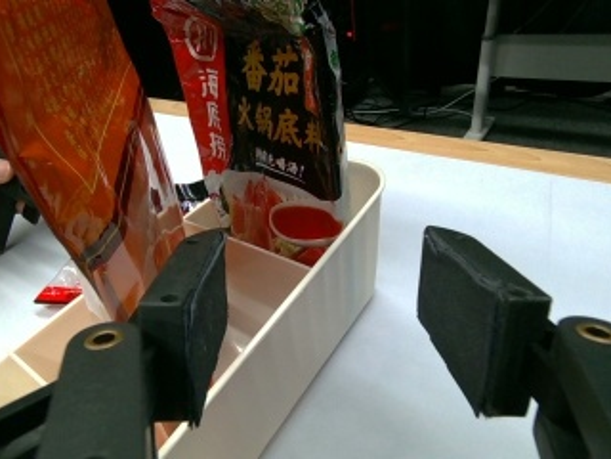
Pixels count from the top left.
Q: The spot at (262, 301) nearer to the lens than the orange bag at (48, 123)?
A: no
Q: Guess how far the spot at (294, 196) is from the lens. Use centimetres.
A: 22.1 centimetres
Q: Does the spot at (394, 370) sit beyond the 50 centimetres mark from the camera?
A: no
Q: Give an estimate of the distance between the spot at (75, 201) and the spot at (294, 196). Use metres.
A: 0.135 metres
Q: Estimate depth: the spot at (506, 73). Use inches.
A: 62.1 inches
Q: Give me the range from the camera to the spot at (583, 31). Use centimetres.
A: 162.4 centimetres
